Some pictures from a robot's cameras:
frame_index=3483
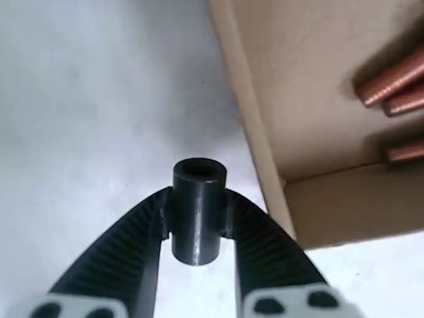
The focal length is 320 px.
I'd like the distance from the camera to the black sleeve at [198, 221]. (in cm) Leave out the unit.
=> 11.6
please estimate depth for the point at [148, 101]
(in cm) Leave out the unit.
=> 13.5
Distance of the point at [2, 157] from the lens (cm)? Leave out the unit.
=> 14.9
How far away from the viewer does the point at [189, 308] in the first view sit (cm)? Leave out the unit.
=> 18.9
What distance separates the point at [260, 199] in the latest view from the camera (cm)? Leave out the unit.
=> 15.5
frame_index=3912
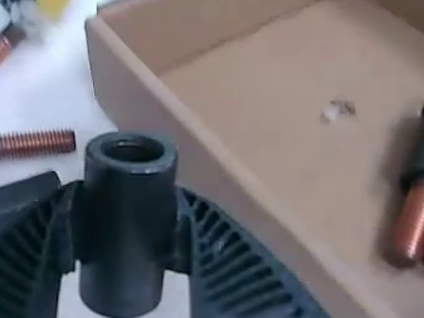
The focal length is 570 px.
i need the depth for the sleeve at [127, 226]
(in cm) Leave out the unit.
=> 11.7
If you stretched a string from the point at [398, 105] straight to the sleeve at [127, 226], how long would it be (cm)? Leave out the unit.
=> 16.0
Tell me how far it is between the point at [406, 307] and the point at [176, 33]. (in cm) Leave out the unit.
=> 12.8
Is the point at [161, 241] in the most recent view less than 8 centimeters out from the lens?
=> No.
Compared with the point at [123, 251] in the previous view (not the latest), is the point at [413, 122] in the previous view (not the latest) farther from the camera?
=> Yes.
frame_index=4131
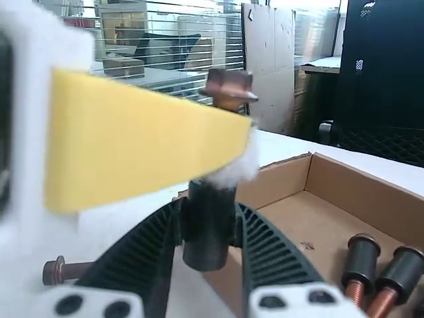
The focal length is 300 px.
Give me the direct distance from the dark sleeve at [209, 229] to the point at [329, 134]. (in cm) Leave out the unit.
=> 71.4
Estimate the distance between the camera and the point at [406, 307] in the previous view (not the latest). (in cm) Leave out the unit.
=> 18.6
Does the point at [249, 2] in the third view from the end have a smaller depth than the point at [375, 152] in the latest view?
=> Yes.
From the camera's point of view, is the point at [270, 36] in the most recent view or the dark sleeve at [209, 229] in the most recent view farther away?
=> point at [270, 36] in the most recent view
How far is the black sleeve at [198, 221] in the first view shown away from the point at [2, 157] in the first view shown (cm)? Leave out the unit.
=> 9.9
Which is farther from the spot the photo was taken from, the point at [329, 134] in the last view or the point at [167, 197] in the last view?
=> point at [329, 134] in the last view
